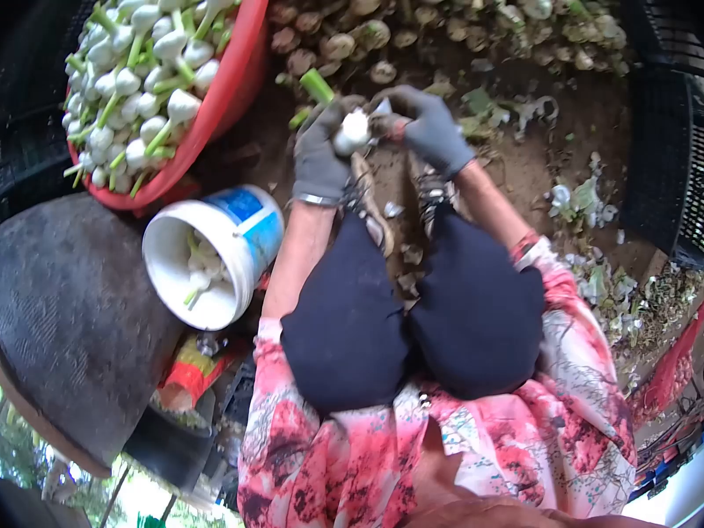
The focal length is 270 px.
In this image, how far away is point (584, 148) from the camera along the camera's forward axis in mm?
397

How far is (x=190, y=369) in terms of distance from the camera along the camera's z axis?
57.8cm

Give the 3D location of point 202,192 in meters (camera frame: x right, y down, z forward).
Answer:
(-0.372, -0.181, 0.584)

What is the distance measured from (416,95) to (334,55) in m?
0.213

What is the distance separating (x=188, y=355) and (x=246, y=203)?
17.36 inches

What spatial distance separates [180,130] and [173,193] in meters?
0.289

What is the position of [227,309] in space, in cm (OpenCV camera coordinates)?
(-28.4, 10.0, 56.4)

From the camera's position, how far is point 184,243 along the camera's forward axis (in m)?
0.550

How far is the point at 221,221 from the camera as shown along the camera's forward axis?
0.433 metres

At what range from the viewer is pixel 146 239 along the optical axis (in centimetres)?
44.1

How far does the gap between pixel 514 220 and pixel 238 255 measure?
1.372 feet

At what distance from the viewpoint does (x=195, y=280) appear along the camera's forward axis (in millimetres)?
559

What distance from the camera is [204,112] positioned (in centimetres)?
29.5

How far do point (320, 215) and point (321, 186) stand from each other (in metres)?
0.040

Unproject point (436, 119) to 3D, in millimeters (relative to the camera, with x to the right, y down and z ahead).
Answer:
(91, -159, 255)

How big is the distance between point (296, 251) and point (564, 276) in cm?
33.0

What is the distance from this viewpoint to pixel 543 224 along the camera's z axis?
52.0cm

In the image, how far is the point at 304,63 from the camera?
386mm
